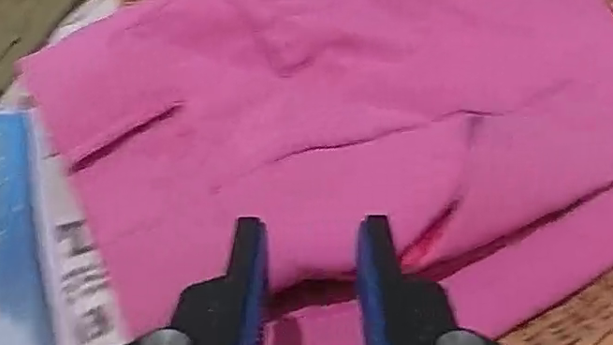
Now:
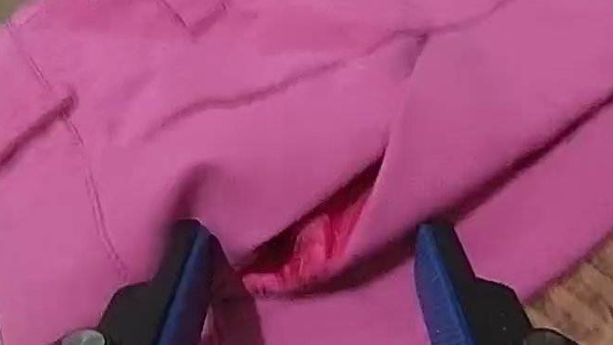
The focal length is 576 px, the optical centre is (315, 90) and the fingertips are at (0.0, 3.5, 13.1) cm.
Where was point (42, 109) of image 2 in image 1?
[143, 113]
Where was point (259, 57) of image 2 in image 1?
[342, 106]
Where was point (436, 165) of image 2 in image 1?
[484, 213]
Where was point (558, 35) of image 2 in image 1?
[573, 133]
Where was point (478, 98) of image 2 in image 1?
[515, 169]
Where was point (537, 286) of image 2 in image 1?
[535, 310]
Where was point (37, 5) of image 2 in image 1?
[132, 11]
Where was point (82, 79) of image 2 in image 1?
[181, 93]
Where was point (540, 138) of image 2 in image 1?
[557, 204]
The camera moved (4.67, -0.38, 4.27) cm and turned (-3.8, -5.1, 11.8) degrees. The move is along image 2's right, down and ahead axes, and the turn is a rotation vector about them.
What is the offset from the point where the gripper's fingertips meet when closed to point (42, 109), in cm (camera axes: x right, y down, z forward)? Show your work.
Match in image 1: (143, 113)
Lens distortion: too large to triangulate
Depth by eye ≈ 17.2 cm
Right of the camera ≈ -8.9 cm
Down from the camera ≈ 0.6 cm
Offset = (right, down, depth) - fingertips = (-8.9, 0.6, 17.2) - (0.0, 3.5, 13.1) = (-8.9, -2.9, 4.1) cm
Between the fingers? no
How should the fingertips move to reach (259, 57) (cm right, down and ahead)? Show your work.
Match in image 1: (342, 106)
Lens distortion: small
Without the rotation = (342, 106) rotated by (3.8, 5.1, -11.8) degrees = (392, 57)
Shift in x = 392 - 259 = 133 px
Pixels from centre = 392 - 315 = 77 px
Depth = (focal length * move right - pixels from centre * move ahead) / shift = (576 * 4.67 - 77 * 4.27) / 133 = (2689.92 - 328.79) / 133 = 2361.13 / 133 = 17.8 cm
Right of the camera = (x - centre x) * depth / focal length = (259 - 315) * 17.8 / 576 = -1.7 cm
Down from the camera = (y - centre y) * depth / focal length = (57 - 90) * 17.8 / 576 = -1.0 cm
Offset = (right, down, depth) - fingertips = (-1.7, -1.0, 17.8) - (0.0, 3.5, 13.1) = (-1.7, -4.5, 4.7) cm
Between the fingers? no
